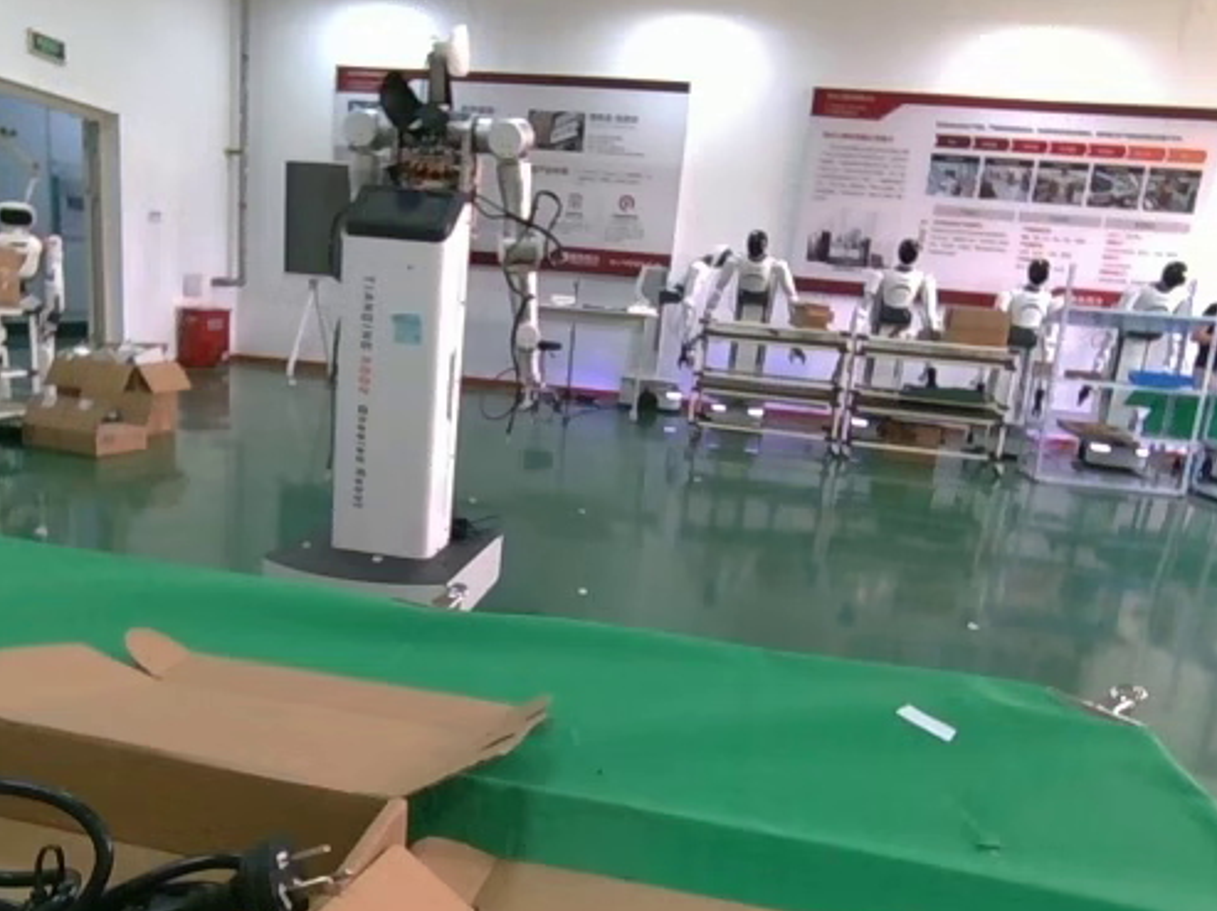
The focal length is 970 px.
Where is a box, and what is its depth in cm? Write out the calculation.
Pixel: (971, 324)
Edge pixels: (946, 327), (1008, 327)
Size in pixels = 1008 - 946 = 62 px
Physical size ≈ 34.6 cm
Distance from the camera = focal length × physical size / size in pixels = 970 × 34.6 / 62 = 541.3 cm
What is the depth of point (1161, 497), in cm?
536.5
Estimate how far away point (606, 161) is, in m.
6.303
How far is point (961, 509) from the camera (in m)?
4.807
